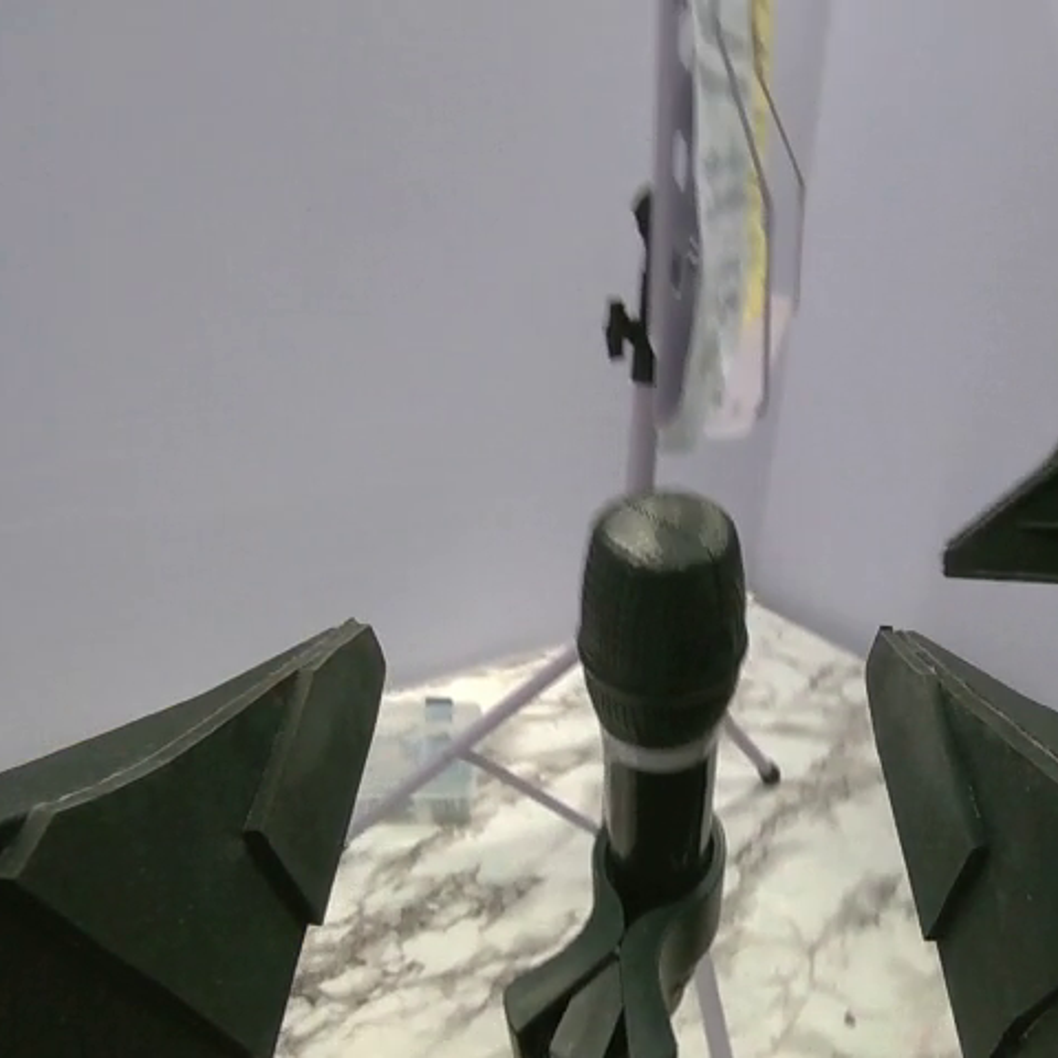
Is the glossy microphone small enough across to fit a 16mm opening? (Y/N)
N.
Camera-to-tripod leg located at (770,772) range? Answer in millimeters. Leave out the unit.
862
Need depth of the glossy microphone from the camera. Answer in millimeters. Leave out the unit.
210
